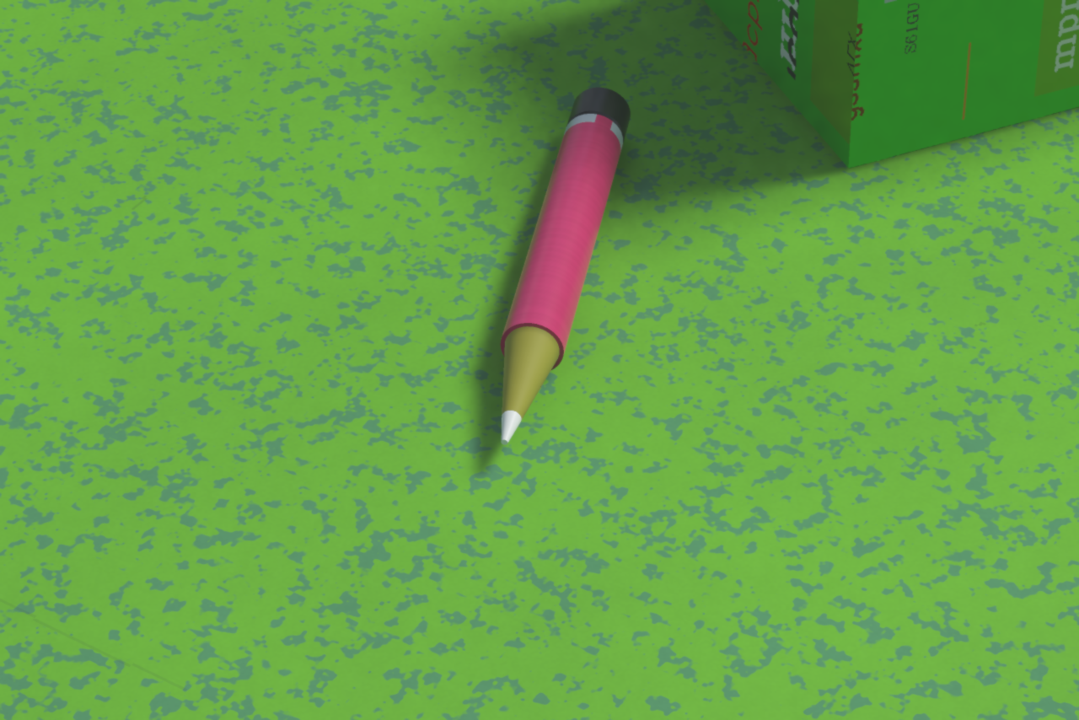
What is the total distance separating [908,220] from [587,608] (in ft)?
0.397

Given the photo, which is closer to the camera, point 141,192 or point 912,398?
point 912,398

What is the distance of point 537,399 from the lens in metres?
0.550

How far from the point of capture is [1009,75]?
603 mm

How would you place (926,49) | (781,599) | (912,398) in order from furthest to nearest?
(926,49), (912,398), (781,599)

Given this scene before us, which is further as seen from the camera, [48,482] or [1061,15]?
[1061,15]

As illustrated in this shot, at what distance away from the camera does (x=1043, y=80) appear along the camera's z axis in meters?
0.608

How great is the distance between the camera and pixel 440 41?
25.13 inches

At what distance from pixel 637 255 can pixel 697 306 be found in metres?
0.019

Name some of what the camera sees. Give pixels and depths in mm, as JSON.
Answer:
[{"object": "marker", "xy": [560, 249], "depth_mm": 565}]

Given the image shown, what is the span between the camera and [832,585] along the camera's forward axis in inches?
20.18

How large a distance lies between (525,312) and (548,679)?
80 millimetres

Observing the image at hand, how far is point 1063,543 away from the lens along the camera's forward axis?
20.46 inches

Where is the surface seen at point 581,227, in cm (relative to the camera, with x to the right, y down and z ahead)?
(0.8, -2.4, 57.2)

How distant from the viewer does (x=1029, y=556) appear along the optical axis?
517 mm

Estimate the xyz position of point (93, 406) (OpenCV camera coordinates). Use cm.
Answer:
(-7.8, 0.8, 55.0)

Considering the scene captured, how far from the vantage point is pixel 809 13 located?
1.966 ft

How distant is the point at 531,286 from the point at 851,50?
80 mm
